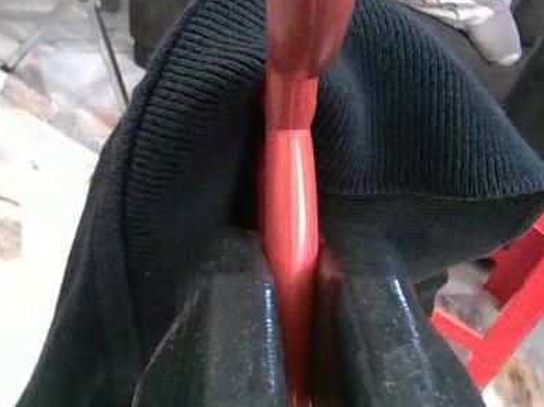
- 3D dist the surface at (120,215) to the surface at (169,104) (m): 0.02
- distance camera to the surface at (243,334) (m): 0.06
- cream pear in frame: no
